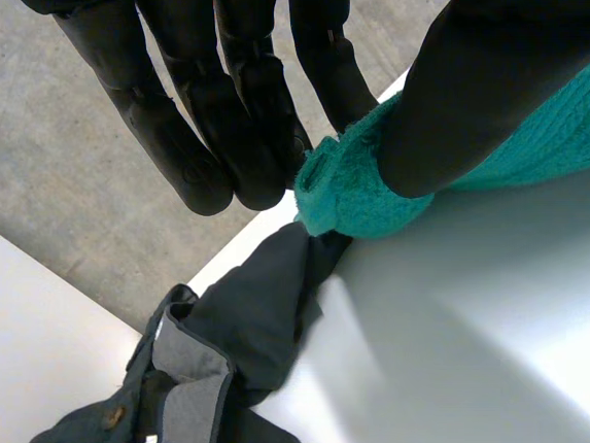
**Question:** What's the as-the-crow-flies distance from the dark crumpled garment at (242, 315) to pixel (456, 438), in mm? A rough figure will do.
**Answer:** 179 millimetres

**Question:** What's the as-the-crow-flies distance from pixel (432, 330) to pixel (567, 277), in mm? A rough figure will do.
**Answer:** 78 millimetres

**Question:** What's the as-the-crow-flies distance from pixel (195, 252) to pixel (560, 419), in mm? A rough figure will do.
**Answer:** 533 millimetres

